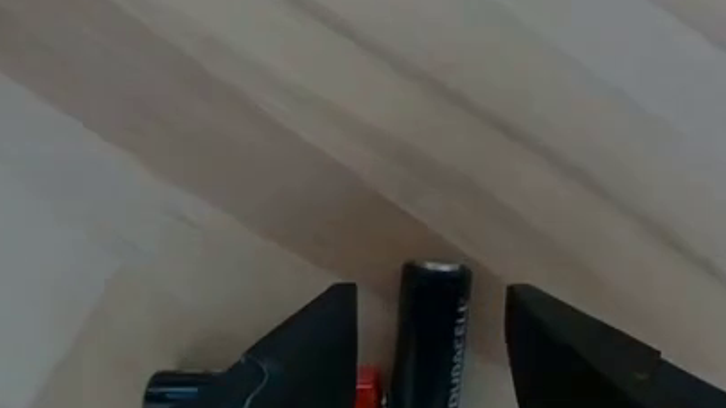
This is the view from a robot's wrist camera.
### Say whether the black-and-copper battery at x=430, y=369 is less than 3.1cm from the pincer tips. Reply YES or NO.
YES

